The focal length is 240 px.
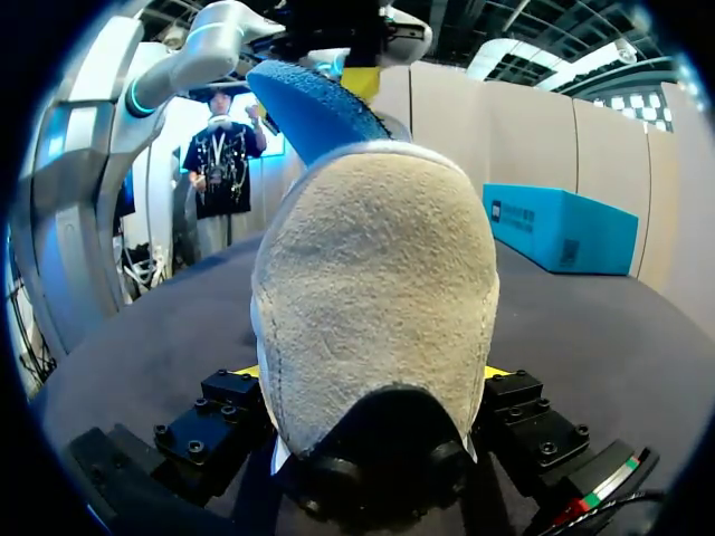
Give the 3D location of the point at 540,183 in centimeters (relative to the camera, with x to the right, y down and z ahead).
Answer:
(131.4, -71.7, 140.7)

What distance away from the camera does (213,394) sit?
62 mm

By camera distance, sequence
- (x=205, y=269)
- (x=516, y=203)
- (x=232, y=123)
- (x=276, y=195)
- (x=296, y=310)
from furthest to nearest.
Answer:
(x=276, y=195)
(x=232, y=123)
(x=516, y=203)
(x=205, y=269)
(x=296, y=310)

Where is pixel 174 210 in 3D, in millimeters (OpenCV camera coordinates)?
(-2305, -748, 1937)

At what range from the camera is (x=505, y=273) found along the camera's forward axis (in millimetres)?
315

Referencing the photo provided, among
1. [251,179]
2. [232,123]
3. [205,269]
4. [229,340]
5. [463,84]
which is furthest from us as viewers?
[251,179]

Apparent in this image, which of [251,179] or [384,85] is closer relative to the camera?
[384,85]

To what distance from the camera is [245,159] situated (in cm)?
118.1

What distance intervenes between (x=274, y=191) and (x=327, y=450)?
2.177 meters

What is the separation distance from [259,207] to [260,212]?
51 mm

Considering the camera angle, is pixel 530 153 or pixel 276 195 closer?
pixel 530 153

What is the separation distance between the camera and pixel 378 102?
4.501 ft

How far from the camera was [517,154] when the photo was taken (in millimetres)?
1397

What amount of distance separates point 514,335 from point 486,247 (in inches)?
6.32

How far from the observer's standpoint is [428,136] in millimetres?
1401

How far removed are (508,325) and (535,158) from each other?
6.169ft

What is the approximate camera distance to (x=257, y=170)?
170.7cm

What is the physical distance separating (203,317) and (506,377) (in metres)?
0.258

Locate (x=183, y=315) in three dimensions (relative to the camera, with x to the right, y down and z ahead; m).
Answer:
(-0.208, 0.045, 0.194)

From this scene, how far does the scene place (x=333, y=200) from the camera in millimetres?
55

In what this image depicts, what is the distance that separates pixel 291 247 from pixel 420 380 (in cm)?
4.7

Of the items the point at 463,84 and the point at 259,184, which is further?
the point at 259,184

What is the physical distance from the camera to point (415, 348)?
0.179 ft
